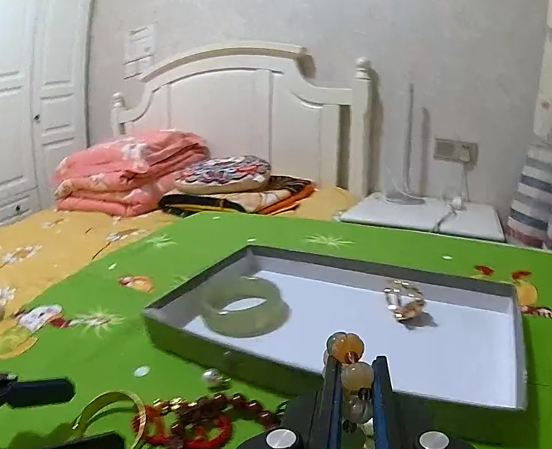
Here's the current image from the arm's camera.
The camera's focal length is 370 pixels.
Prompt: How much more distant than point (391, 338) is point (74, 128)?
[A] 101 centimetres
[B] 196 centimetres
Response: B

Prompt: the camera and the yellow-sheeted bed at (54, 243) less than 200 centimetres apart?
[A] Yes
[B] No
Response: A

Prompt: Please determine how far apart point (399, 271) and the yellow-sheeted bed at (54, 243) are.
[A] 127 centimetres
[B] 181 centimetres
Response: A

Prompt: Can you measure point (392, 76) to point (491, 442)?
[A] 142 centimetres
[B] 73 centimetres
Response: A

Prompt: What's the length of the vector from point (149, 205) to point (74, 128)?
[A] 135 centimetres
[B] 31 centimetres
[C] 281 centimetres
[D] 65 centimetres
Response: A

Prompt: In terms of distance to the camera, which is greater: point (399, 271) or point (491, 442)?
[A] point (399, 271)
[B] point (491, 442)
Response: A

Prompt: how far between point (391, 338) and point (486, 30)
[A] 81 centimetres
[B] 138 centimetres
Response: B

